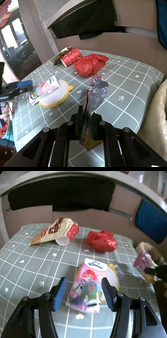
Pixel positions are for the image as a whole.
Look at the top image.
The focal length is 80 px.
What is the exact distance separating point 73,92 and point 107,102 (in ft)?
0.324

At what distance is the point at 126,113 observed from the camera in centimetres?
13.4

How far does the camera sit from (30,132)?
0.145 metres

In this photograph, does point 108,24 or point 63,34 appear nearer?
point 108,24

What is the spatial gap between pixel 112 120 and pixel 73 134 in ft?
0.327

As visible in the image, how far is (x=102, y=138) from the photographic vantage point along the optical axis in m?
0.057

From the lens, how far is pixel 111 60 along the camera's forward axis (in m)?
0.295

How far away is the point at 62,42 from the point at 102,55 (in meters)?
0.587

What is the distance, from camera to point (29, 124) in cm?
16.6

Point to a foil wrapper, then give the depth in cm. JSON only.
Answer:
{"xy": [97, 94], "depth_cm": 9.5}

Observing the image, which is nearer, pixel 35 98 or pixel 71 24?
pixel 35 98

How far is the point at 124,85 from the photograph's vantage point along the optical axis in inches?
7.33

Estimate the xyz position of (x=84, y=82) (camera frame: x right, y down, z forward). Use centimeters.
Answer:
(0.4, -0.2, 23.6)

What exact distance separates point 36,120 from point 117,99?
220mm

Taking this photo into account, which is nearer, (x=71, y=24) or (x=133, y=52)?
(x=133, y=52)

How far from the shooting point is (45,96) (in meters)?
0.213

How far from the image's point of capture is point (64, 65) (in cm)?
35.0

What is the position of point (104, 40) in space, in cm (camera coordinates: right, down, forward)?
(9.9, -20.5, 32.4)
